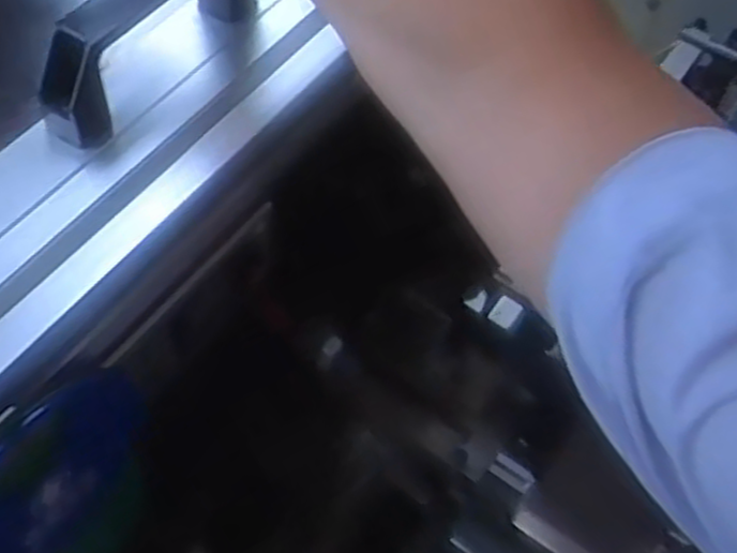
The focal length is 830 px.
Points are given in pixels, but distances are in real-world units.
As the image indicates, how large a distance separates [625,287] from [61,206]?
0.194 m

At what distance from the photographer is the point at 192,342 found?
35.8 centimetres

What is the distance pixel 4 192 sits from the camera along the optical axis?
29.2 centimetres

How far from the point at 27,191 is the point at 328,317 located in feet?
0.723

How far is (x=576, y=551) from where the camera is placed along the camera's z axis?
0.465m

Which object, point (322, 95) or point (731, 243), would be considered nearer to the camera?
point (731, 243)

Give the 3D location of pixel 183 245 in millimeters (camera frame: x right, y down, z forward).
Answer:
(-72, -12, 318)

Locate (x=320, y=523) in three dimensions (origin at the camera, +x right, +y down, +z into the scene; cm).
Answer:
(-3.6, 18.4, 61.3)

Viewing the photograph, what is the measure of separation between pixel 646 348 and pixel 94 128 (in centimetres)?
20.1

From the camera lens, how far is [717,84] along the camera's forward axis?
35.49 inches

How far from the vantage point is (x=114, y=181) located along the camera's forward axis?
30.9 centimetres

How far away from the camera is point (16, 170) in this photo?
0.298 metres

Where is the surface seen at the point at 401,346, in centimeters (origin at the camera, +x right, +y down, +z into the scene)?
(1.8, 4.0, 47.6)

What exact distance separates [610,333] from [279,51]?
0.178 metres

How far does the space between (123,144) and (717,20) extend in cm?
173.2

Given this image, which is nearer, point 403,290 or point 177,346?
point 177,346

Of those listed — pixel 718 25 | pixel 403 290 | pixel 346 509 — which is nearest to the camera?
pixel 403 290

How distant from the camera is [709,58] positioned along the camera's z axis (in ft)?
2.917

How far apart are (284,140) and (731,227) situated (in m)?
0.175

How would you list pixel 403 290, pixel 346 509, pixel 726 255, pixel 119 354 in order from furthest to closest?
pixel 346 509 > pixel 403 290 > pixel 119 354 > pixel 726 255

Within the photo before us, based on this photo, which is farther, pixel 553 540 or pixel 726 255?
pixel 553 540

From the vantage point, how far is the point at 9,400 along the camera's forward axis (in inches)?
10.25

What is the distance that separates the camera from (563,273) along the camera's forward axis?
0.786 feet
